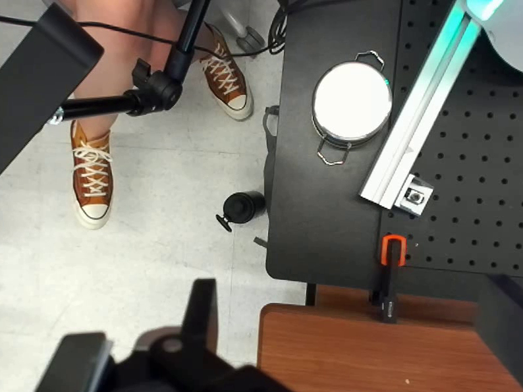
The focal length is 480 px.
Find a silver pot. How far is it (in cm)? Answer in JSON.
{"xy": [352, 93], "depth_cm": 52.1}
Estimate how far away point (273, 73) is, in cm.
144.1
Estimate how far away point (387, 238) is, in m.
0.606
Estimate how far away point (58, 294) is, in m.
1.595
